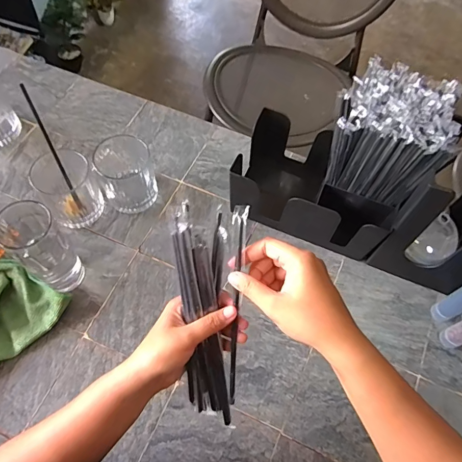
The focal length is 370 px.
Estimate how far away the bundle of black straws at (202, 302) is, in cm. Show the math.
Endpoints: (186, 201), (209, 413)
Actual span ≈ 21.2 cm
Apparent span = √((209 − 186)² + (413 − 201)²) = 213 px
Distance = focal length × actual span ÷ apparent span = 370 × 21.2 ÷ 213 = 36.8 cm
